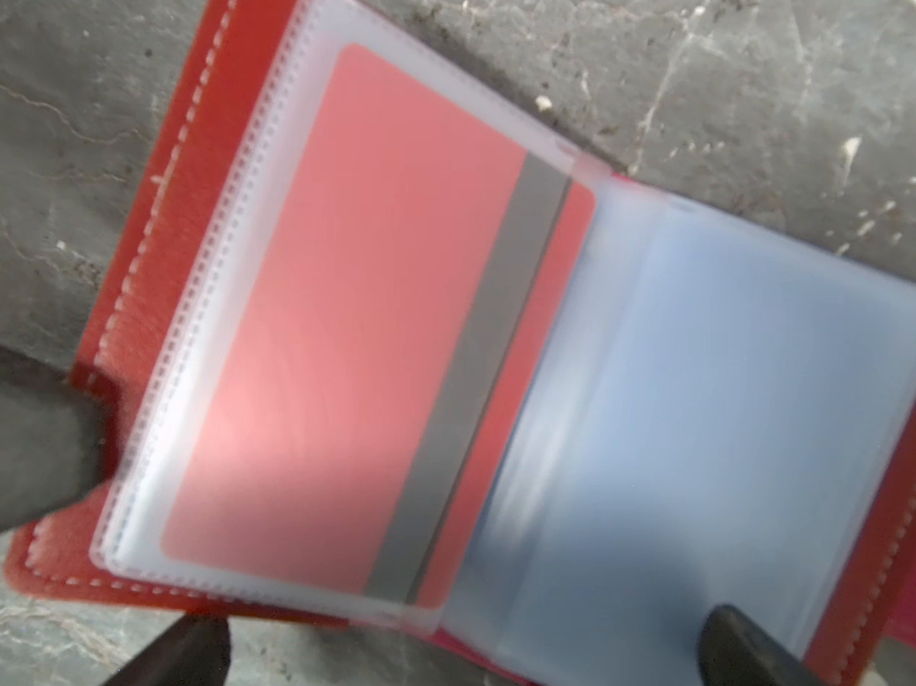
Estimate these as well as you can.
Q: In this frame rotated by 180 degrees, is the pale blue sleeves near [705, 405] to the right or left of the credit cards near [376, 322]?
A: left
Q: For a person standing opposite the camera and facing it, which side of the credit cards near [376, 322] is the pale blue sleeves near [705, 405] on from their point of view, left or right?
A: left
